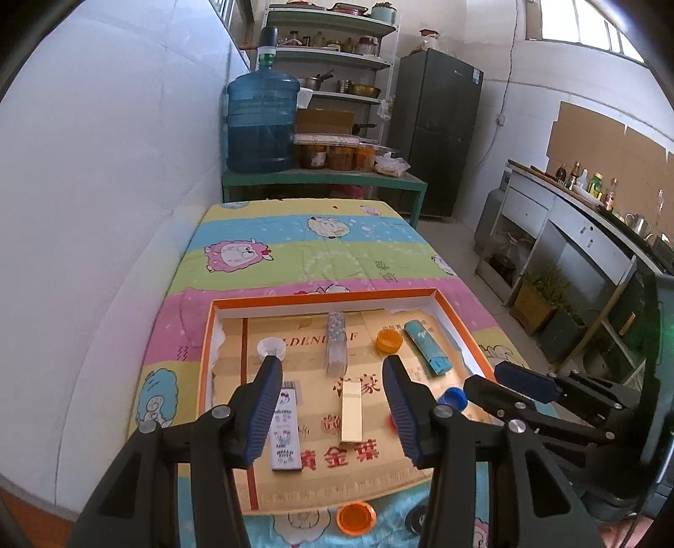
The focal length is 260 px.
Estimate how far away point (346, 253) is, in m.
0.46
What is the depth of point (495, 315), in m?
1.19
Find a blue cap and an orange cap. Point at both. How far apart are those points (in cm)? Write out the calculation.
Blue cap: at (455, 398), depth ≈ 23.4 cm
Orange cap: at (389, 341), depth ≈ 28.8 cm
Gap in the image plane ≈ 8.4 cm
Depth gap = 28.8 - 23.4 = 5.4 cm
Distance = sqrt(gap in the image plane^2 + depth gap^2) = sqrt(8.4^2 + 5.4^2) = 10.0 cm
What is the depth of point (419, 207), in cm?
103.3
